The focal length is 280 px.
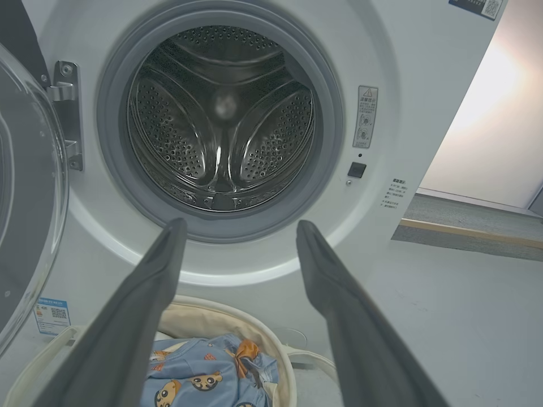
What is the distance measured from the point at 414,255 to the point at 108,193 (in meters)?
1.13

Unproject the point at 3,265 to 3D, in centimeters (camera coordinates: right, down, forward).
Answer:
(-25.5, 6.0, 23.7)

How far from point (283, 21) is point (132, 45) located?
0.549ft

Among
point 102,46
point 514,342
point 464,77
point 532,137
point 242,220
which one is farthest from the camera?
point 532,137

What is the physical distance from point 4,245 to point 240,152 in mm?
521

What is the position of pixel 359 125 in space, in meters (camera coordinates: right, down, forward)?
(0.115, -0.102, 0.372)

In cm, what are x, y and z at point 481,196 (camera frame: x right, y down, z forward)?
(107.4, -3.6, 148.0)

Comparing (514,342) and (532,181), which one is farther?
(532,181)

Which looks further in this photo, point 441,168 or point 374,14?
point 441,168

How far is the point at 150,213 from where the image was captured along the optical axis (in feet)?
1.28

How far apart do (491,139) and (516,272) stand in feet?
1.97

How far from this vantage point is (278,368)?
40.1cm

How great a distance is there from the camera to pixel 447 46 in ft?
1.05

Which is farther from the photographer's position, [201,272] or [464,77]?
[201,272]

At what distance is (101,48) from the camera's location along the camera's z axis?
280 mm

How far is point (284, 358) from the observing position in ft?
1.31

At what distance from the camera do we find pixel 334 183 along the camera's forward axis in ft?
1.35

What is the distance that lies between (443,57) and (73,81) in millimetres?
428

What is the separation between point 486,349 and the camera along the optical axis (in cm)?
79.3

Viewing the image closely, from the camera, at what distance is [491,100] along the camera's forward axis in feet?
4.07

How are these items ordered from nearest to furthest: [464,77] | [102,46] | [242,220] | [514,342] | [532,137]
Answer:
[102,46] → [464,77] → [242,220] → [514,342] → [532,137]

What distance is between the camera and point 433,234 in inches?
49.07

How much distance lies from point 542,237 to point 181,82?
5.390 ft
